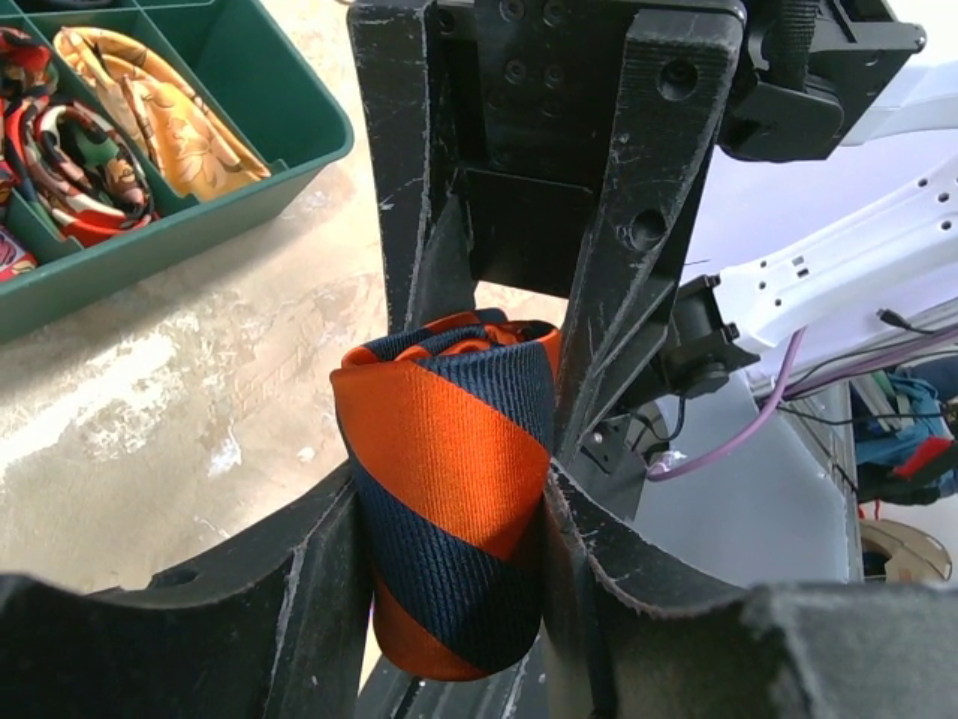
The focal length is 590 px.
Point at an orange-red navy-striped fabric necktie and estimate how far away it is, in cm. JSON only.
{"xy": [443, 403], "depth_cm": 10.1}
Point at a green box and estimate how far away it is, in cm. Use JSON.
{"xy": [225, 45], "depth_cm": 36.1}
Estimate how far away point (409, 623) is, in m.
0.109
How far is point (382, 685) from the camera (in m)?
0.325
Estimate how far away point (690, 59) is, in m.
0.111
